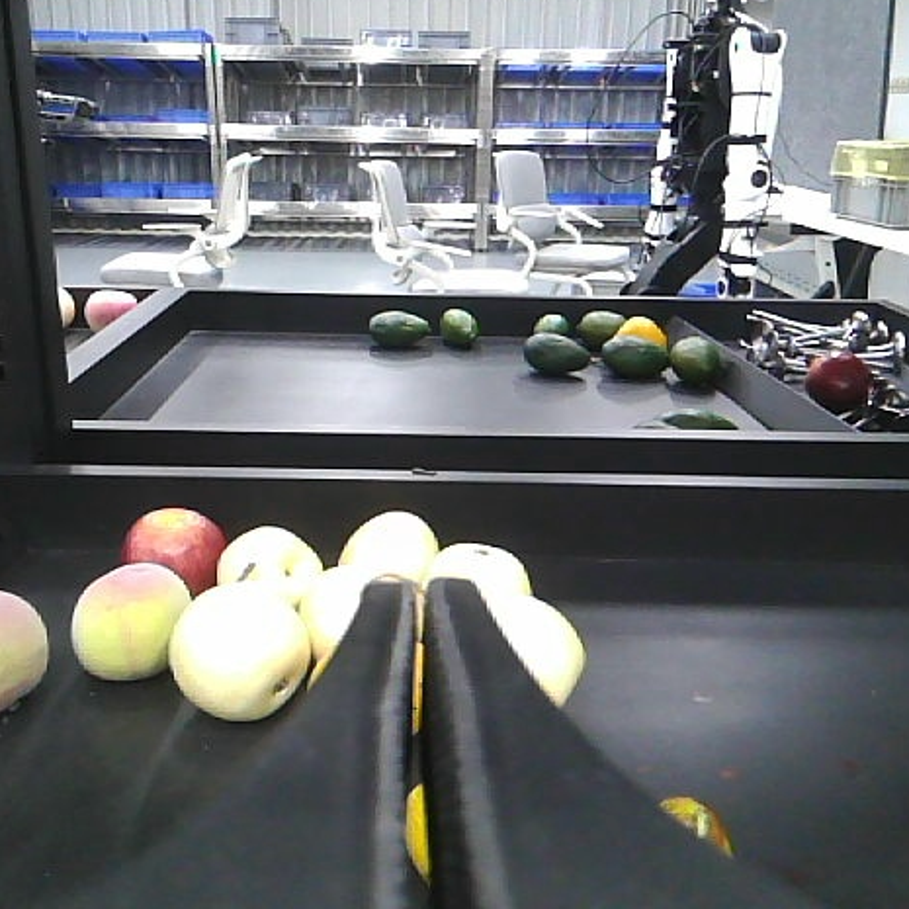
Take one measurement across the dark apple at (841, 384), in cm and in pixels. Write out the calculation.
True span: about 7.7 cm
Edge pixels: (816, 358), (861, 404)
Apparent span = sqrt((861 - 816)^2 + (404 - 358)^2) = 64 px
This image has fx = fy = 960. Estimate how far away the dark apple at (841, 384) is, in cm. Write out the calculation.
Distance from the camera = focal length * true span / apparent span = 960 * 7.7 / 64 = 115.5 cm
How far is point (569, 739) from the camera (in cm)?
8.2
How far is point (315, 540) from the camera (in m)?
0.816
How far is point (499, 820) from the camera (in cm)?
6.9
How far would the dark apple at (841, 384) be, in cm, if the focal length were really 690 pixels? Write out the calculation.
Distance from the camera = focal length * true span / apparent span = 690 * 7.7 / 64 = 83.0 cm
